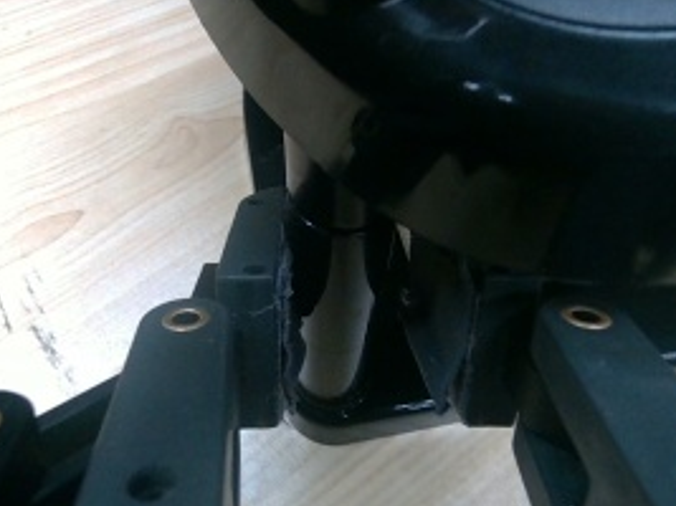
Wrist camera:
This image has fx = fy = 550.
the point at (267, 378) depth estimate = 8 centimeters
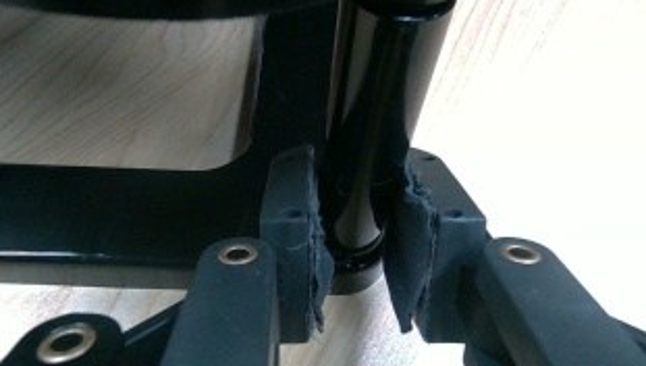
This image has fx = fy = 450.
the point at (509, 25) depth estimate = 19 centimeters
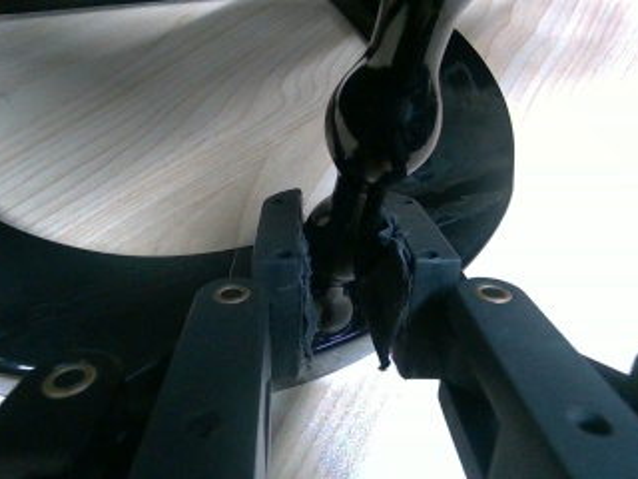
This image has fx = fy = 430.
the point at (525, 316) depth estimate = 7 centimeters
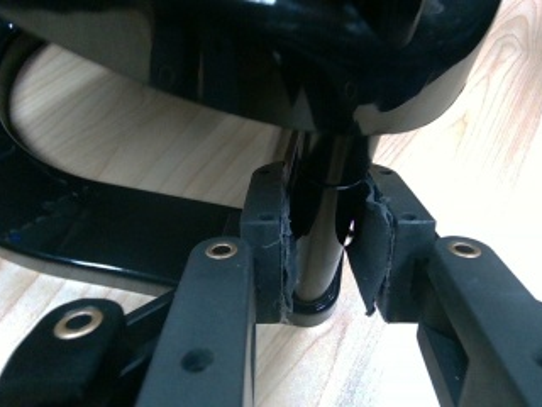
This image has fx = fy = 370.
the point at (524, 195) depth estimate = 17 centimeters
